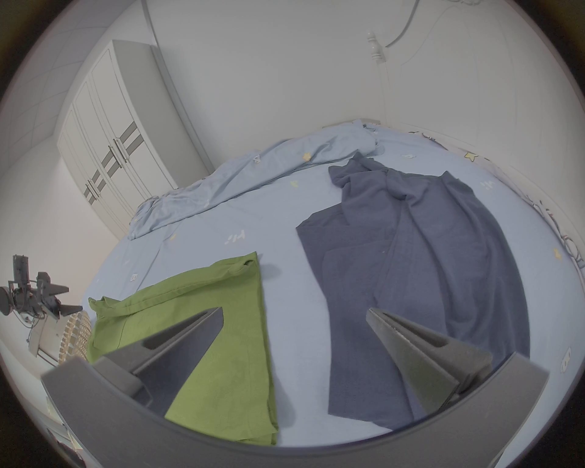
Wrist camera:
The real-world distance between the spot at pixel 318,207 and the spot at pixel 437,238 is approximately 220 mm.
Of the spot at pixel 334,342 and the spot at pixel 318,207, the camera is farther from the spot at pixel 318,207.
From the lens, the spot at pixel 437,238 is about 170 mm away.
